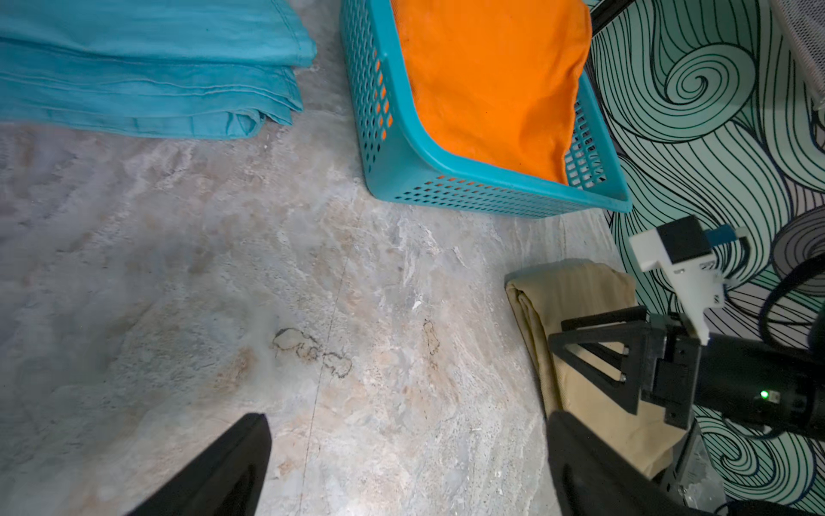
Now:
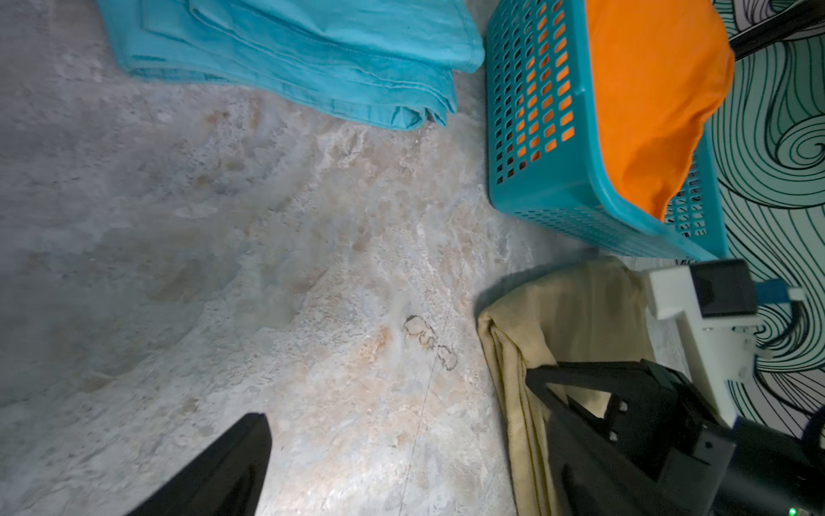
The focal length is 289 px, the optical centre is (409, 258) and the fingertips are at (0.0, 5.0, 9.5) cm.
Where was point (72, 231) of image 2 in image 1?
out of view
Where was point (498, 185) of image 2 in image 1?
[370, 174]
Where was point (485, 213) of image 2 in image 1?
[367, 205]
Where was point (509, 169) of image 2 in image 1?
[372, 155]
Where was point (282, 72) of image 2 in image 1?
[37, 98]
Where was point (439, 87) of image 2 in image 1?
[268, 85]
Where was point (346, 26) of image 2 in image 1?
[118, 38]
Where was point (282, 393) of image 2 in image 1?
[101, 456]
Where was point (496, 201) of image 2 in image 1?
[375, 191]
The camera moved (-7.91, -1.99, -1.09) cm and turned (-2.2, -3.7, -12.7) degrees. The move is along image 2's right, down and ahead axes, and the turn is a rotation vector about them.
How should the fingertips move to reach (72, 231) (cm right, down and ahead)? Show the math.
In image 1: out of view, so can't triangulate
Estimated depth ≈ 11.9 cm
Right of the camera = (x − centre x) × depth / focal length = (72 − 409) × 11.9 / 289 = -13.9 cm
Down from the camera = (y − centre y) × depth / focal length = (231 − 258) × 11.9 / 289 = -1.1 cm
From the fingertips = (right, down, depth) − fingertips = (-13.9, -1.1, 11.9) − (0.0, 5.0, 9.5) = (-13.9, -6.1, 2.4) cm
Between the fingers? no
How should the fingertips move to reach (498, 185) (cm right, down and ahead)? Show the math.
In image 1: (370, 174)
Lens distortion: small
Corrected for the turn = (370, 174) rotated by (2.2, 3.7, 12.7) degrees = (409, 158)
Disparity in x = 409 − 498 = -89 px
Pixels from centre = 409 − 409 = 0 px
Depth = (focal length × move right − pixels from centre × move ahead) / disparity = (289 × (-7.91) − 0 × (-1.09)) / (-89) = (-2285.99 − 0) / (-89) = -2285.99 / (-89) = 25.7 cm
Right of the camera ≈ 7.9 cm
Down from the camera ≈ -6.1 cm
From the fingertips = (right, down, depth) − fingertips = (7.9, -6.1, 25.7) − (0.0, 5.0, 9.5) = (7.9, -11.1, 16.2) cm
Between the fingers? no
